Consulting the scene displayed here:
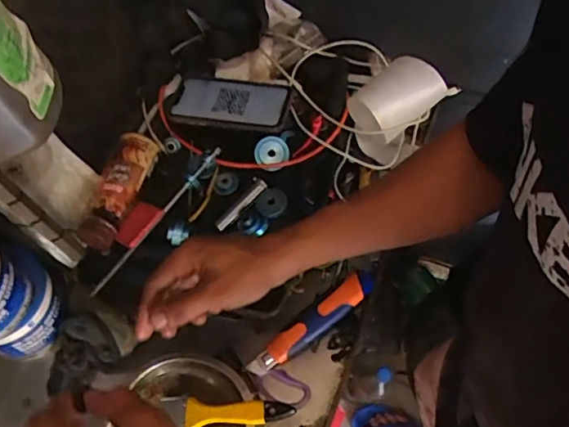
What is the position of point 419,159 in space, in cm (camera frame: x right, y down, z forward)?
(12.4, -5.0, 49.8)

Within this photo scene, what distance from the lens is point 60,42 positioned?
0.607 meters

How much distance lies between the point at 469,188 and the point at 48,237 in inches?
16.93

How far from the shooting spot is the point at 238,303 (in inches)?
19.00

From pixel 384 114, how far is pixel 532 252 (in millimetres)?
392

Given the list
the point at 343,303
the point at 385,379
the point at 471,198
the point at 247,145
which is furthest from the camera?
the point at 385,379

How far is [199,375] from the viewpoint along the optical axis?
607 millimetres

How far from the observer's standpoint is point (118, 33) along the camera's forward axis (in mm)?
667

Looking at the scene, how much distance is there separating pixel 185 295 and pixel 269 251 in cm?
8.3

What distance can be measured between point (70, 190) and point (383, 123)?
0.382m

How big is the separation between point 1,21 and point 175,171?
1.591 feet

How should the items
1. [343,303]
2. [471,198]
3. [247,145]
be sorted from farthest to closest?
[247,145] > [343,303] > [471,198]

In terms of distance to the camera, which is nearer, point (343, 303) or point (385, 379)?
point (343, 303)

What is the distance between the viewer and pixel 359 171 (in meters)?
0.711

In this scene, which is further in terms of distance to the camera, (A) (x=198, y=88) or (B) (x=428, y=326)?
(B) (x=428, y=326)

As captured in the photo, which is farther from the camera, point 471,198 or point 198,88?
point 198,88

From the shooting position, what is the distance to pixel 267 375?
604mm

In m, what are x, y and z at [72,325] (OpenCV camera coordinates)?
(-0.230, 0.122, 0.598)

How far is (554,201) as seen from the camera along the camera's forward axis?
0.282 metres

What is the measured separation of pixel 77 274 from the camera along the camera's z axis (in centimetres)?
63.6

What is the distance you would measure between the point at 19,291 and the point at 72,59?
27.1 centimetres

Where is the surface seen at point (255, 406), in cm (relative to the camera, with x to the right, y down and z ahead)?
(-2.9, 19.5, 55.4)

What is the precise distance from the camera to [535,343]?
33.1cm
